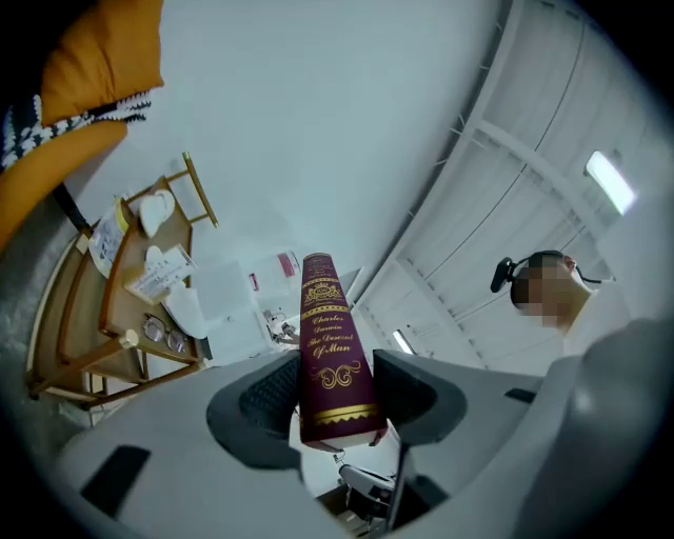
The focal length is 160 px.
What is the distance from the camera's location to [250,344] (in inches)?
53.13

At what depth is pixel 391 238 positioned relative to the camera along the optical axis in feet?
7.665

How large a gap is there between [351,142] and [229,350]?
78.63 inches

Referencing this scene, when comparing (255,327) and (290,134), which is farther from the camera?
(255,327)

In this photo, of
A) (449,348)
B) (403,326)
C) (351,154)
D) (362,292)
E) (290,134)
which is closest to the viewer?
(290,134)

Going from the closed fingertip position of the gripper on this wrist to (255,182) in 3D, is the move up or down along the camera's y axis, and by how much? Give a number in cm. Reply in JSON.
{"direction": "up", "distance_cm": 54.0}

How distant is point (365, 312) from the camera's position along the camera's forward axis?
13.766 ft

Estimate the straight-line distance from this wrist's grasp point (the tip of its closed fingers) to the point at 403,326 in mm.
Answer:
3476

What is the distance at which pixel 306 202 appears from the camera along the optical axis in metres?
1.070

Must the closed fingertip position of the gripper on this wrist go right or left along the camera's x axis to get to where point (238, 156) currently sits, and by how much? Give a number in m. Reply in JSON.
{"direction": "left", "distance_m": 0.490}

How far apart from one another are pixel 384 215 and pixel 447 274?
1237 mm

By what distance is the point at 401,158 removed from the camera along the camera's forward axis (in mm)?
1155

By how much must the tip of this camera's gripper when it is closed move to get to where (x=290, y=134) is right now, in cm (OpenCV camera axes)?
(-24.8, -75.3, 54.0)

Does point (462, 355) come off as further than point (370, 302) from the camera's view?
No

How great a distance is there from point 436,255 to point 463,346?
54.79 inches

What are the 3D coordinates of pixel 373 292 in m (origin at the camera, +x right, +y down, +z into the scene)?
(0.869, 0.534, 3.708)

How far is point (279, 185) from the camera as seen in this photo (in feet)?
2.816

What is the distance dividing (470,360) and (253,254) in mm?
2952

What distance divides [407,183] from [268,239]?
147.1cm

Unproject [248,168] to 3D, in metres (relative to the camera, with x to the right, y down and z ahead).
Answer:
(-0.463, -0.527, 0.680)

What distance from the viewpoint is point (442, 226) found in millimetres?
1822

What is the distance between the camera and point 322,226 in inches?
53.37

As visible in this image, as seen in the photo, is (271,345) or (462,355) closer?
(271,345)

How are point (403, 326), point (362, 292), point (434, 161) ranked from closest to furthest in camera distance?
point (434, 161), point (403, 326), point (362, 292)

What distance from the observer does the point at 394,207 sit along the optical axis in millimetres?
1714

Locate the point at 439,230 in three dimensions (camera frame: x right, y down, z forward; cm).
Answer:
(137.7, -53.6, 187.7)

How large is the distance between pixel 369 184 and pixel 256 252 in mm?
1076
